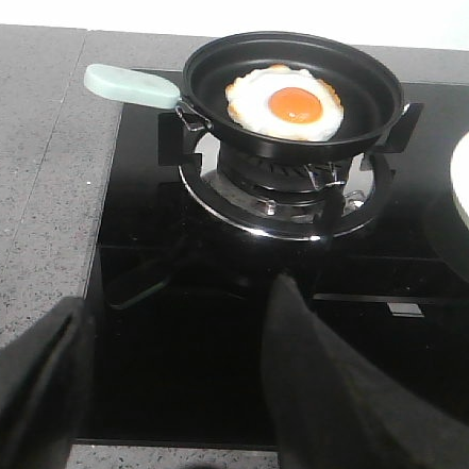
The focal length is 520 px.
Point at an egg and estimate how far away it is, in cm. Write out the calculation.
Pixel: (277, 101)
Opposite edges: (225, 91), (342, 112)
Apparent span = √((342 - 225)² + (112 - 91)²) = 119 px
True span ≈ 9.1 cm
Depth = focal length · true span / apparent span = 520 · 9.1 / 119 = 39.8 cm
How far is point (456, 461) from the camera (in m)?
0.07
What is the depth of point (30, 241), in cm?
38.8
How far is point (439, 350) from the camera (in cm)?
33.1
